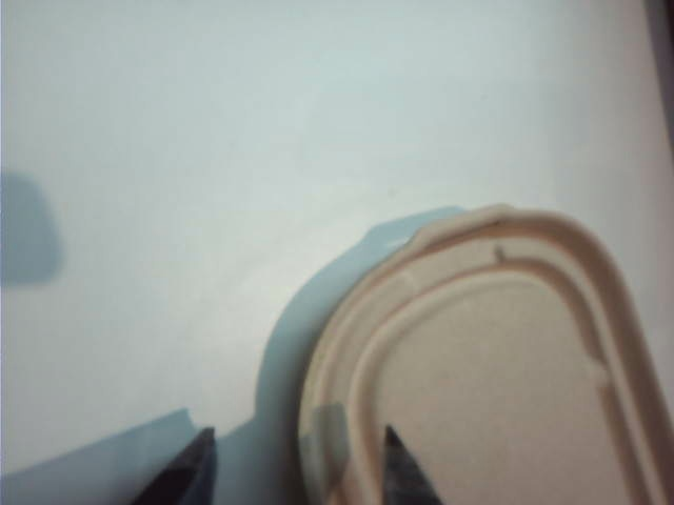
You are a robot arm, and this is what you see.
How much distance separates the camera from point <461, 476>? Roughly is fine. Tell me briefly.
Around 14 centimeters.
Estimate the real-world distance between point <311, 224> and point <459, 401>. Roughly is fine. Tell me briefly.
I'd say 7 centimeters.
Along the viewing direction, how far away is point <273, 451>? Roughly is fine. Tell me briefly.
That's 12 centimeters.
Estimate the camera's range to point <530, 22>. Roughly is fine. Tell me briefly.
The depth is 17 centimeters.
